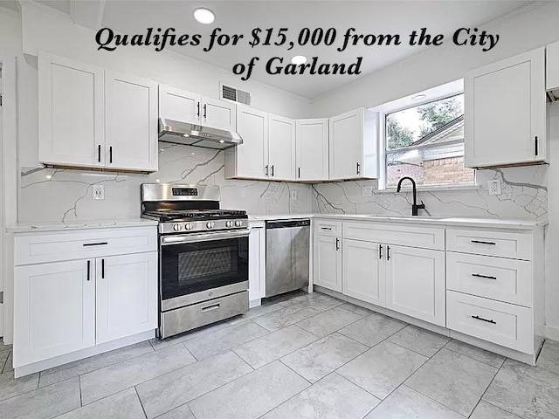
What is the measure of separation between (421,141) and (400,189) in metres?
0.58

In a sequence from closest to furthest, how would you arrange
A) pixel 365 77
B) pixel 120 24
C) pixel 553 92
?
pixel 553 92, pixel 120 24, pixel 365 77

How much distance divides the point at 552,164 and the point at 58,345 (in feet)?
12.2

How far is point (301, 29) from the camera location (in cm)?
257

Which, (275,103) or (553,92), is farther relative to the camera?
(275,103)

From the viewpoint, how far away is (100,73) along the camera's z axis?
226 cm

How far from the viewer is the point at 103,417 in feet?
4.73

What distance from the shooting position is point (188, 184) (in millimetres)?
3012

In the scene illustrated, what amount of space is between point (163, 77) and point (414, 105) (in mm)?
2697

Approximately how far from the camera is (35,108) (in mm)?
2270

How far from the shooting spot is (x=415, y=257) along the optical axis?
2.45 meters

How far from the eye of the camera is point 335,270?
10.3ft

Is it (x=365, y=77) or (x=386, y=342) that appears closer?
(x=386, y=342)

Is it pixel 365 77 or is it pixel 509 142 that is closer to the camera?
pixel 509 142

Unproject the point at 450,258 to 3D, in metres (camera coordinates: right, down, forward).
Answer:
(1.32, 0.38, 2.23)

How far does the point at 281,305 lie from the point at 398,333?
3.80 ft

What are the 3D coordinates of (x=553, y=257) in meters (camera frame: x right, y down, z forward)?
(2.11, 0.37, 2.22)

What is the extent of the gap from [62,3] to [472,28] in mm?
3333

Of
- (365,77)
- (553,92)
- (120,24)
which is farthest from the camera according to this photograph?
(365,77)

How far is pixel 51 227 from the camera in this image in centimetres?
183

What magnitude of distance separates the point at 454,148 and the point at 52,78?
3.47m

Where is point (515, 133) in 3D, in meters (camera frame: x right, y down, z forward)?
(1.76, -0.57, 2.15)

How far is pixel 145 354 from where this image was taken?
6.74ft
